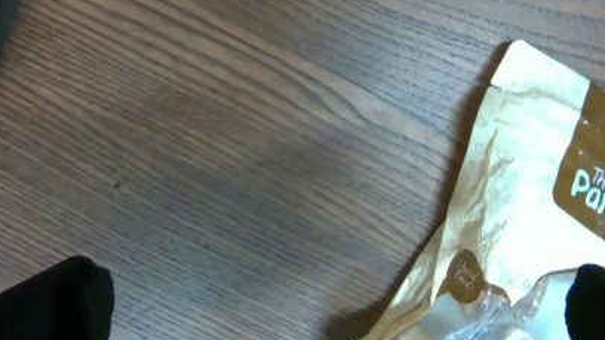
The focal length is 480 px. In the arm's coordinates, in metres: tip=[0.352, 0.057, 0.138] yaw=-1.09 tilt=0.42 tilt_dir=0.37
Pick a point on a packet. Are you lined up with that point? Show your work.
Packet: at (586, 189)
Going straight down, the gripper lands at: (318, 171)
Gap right in the image ≈ 0.122 m
Gap up in the image ≈ -0.004 m
Image right, in the arm's axes = (cos(yaw), sin(yaw)) = (cos(-1.09), sin(-1.09)) = (0.462, -0.887)
Image up, in the arm's axes = (-sin(yaw), cos(yaw)) = (0.887, 0.462)
Move = gap right × image right + gap up × image up = 0.122 × (0.462, -0.887) + (-0.004) × (0.887, 0.462) = (0.053, -0.110) m
Target = tip + move = (0.352, 0.057) + (0.053, -0.110) = (0.405, -0.053) m
Length of the move = √(0.053² + (-0.110)²) = 0.122 m
Lined up (within 0.02 m)? 0.122 ≥ 0.02, so no
